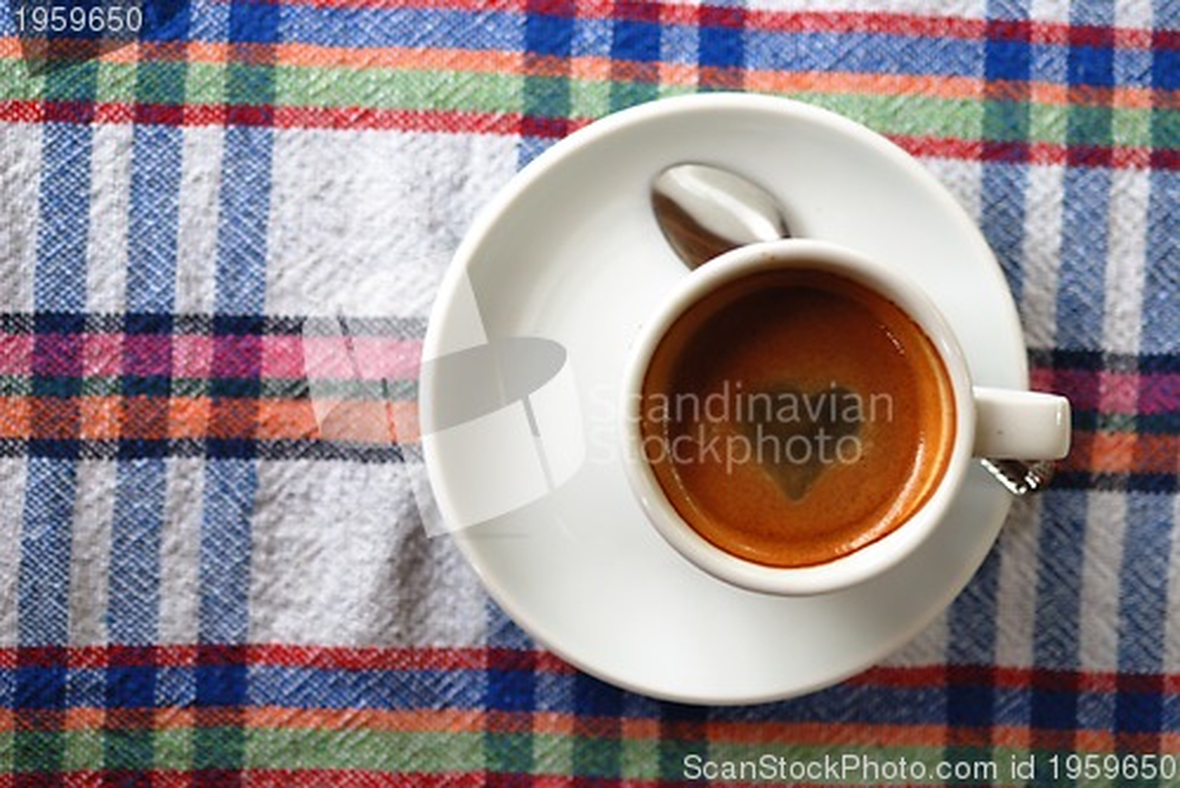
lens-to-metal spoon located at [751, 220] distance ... 42.5 cm.
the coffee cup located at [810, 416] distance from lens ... 42.2 cm.
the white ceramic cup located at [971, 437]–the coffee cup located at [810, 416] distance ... 3.7 cm.
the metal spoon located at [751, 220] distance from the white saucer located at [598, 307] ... 3.5 cm.
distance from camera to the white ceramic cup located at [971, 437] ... 39.7 cm.
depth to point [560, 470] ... 42.8 cm.
